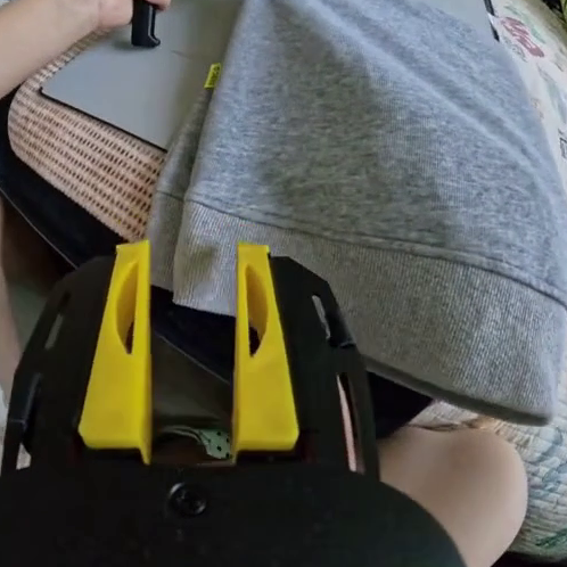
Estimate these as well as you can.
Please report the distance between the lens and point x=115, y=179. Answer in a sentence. The camera is 228 mm from point x=115, y=179.
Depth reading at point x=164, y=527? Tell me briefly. Roughly 41 mm from the viewpoint.
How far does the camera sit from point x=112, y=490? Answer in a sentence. That's 43 mm.
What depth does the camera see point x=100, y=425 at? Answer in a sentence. The camera is 57 mm from point x=100, y=425.
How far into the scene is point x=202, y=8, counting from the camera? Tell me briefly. Roughly 294 mm.
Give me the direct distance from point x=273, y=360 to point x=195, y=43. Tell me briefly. Looks like 338 mm.
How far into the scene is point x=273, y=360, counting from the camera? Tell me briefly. Roughly 79 mm.
